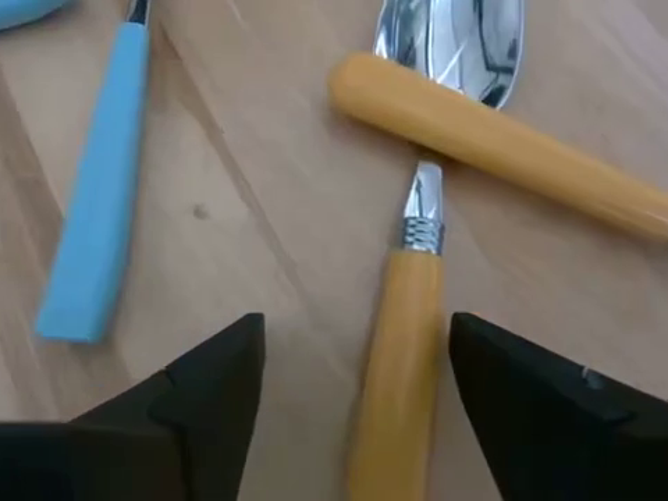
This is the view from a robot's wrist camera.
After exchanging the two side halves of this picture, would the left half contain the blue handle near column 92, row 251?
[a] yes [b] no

[b]

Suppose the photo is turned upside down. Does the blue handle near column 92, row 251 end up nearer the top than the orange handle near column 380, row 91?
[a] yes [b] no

[a]

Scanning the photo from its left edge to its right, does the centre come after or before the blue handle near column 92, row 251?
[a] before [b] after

[b]

